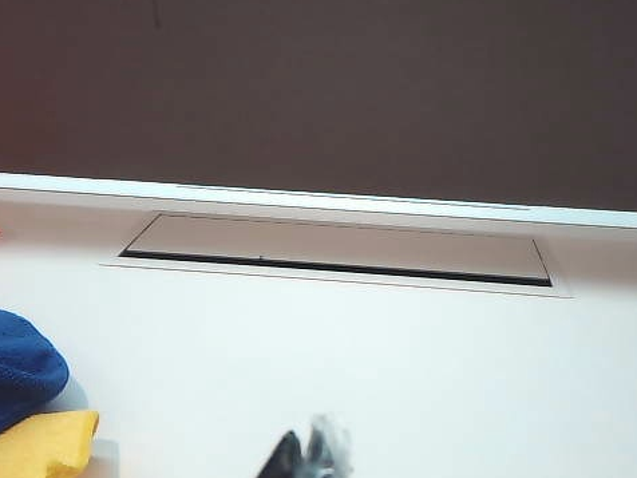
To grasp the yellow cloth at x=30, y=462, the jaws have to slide left.
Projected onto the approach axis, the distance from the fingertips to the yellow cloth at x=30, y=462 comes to 10.6 centimetres.
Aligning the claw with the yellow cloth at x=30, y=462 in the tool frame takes 14.1 centimetres to the left and 15.7 centimetres down.
